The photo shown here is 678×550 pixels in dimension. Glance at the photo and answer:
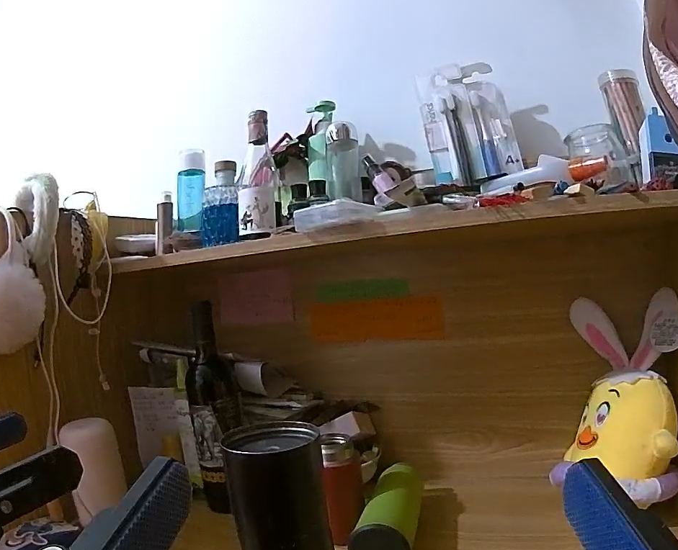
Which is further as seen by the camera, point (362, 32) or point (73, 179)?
point (73, 179)

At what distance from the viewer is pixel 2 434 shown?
0.633 ft

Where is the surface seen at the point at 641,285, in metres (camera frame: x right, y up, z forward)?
(0.405, -0.001, 0.499)

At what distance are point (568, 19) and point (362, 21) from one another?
34.2 cm

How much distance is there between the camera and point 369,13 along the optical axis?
2.233ft

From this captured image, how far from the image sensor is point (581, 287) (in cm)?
53.7

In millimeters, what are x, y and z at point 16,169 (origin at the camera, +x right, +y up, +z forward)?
(-1077, 394, 1172)

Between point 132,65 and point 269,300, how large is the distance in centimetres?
71.3

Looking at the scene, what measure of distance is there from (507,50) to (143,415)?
80.5cm

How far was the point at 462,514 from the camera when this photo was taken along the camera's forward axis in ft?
1.606

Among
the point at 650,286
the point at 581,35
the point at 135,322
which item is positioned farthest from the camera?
the point at 135,322

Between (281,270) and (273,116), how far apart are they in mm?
277

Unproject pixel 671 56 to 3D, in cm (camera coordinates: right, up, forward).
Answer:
(16.2, 11.9, 15.7)

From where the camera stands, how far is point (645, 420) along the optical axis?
372mm

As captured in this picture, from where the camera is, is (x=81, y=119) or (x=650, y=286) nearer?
(x=650, y=286)

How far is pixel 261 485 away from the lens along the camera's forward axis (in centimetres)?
23.5

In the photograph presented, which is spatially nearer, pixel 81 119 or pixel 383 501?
pixel 383 501

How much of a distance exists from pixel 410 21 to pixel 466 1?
0.101 metres

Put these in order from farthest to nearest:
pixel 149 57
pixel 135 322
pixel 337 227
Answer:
pixel 149 57 → pixel 135 322 → pixel 337 227

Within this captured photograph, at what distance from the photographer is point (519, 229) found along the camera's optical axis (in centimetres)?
44.6

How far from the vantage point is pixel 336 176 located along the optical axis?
0.563 m

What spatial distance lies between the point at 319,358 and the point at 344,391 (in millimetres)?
67

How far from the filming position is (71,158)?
1.020 metres
